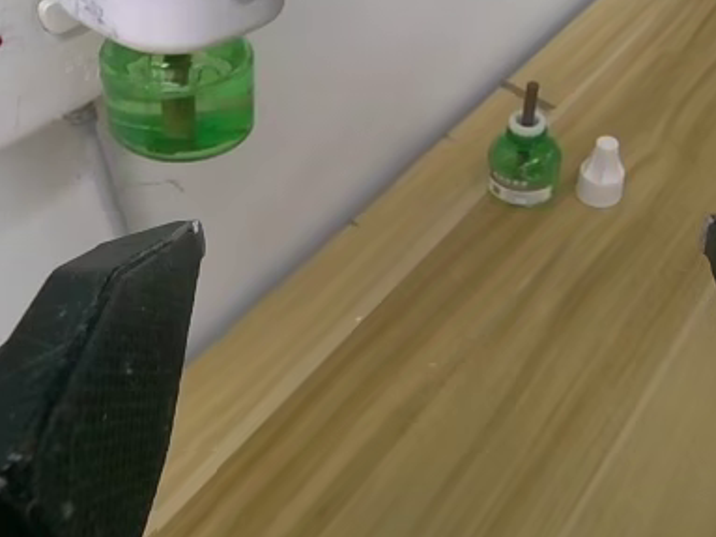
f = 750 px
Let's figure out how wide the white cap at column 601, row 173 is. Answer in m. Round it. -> 0.03 m
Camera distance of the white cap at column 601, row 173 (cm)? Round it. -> 43 cm
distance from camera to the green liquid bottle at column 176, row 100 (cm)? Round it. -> 20 cm
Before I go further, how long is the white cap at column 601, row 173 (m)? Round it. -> 0.04 m
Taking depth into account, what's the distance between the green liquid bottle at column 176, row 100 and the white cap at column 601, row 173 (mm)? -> 288 mm
